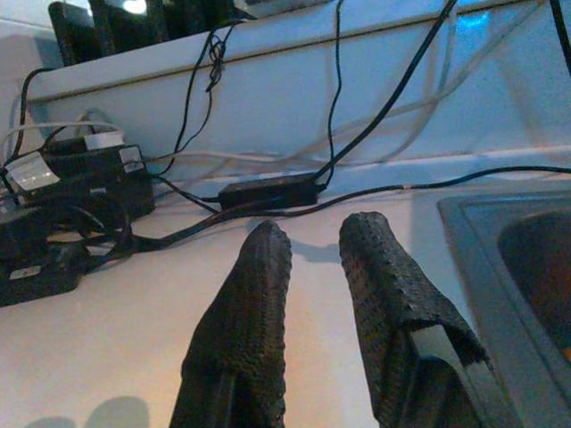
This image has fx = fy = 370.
Q1. Could you estimate how far pixel (49,347) is from the camera?
Options: 5.1 inches | 19.1 inches | 9.9 inches
A1. 9.9 inches

Q2. In this picture, how far from the camera is pixel (417,134)?
Options: 45.6 inches | 11.2 inches | 28.5 inches | 17.9 inches
A2. 17.9 inches

Q3. I need to know which of pixel (532,380) and pixel (128,251) is farther from the camera.
Options: pixel (128,251) | pixel (532,380)
A3. pixel (128,251)

Q4. Measure pixel (139,234) to pixel (351,47), straight line.
Options: 13.9 inches | 27.4 inches | 19.5 inches | 38.4 inches
A4. 13.9 inches

Q5. Pixel (139,234) — depth?
Options: 18.3 inches | 82.2 inches | 38.8 inches
A5. 18.3 inches

Q6. Tell me the distance from the camera to pixel (351,47).
Options: 17.1 inches | 47.9 inches | 28.6 inches
A6. 17.1 inches

